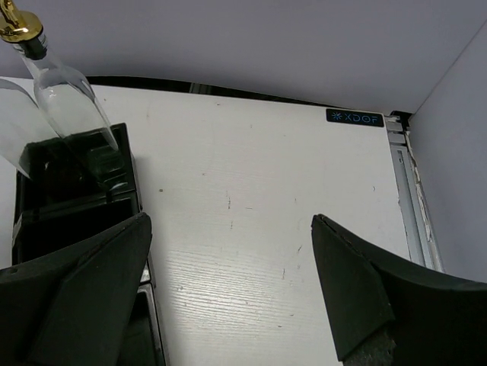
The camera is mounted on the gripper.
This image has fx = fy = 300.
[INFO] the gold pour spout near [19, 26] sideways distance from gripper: 0.186 m to the left
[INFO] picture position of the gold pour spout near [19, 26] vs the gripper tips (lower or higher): higher
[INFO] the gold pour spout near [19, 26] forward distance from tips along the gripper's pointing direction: 0.183 m
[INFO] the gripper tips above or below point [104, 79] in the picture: below
